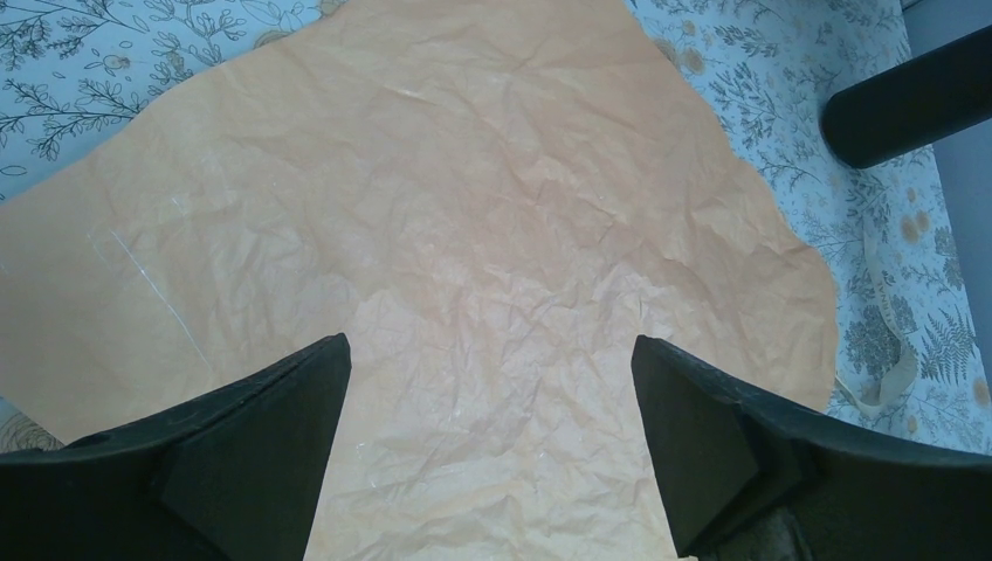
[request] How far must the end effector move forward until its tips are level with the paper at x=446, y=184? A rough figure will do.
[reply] 211 mm
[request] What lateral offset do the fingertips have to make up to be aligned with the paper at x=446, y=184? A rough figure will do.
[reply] 37 mm to the left
